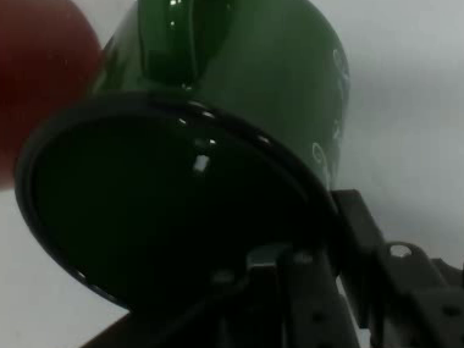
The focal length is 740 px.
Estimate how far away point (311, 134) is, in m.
0.179
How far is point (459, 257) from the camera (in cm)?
25.4
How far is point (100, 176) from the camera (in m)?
0.210
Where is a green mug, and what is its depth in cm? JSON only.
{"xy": [195, 159], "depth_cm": 22.0}
